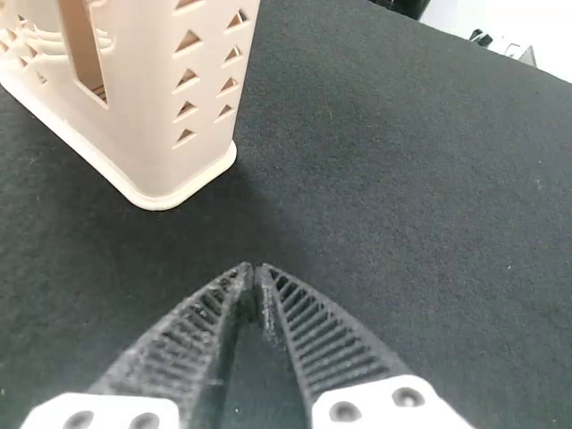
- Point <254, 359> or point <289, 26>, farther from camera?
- point <289, 26>
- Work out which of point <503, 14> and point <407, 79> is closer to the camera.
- point <407, 79>
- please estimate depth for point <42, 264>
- 18 cm
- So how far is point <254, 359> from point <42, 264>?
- 10 cm
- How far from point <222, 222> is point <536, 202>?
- 21 cm
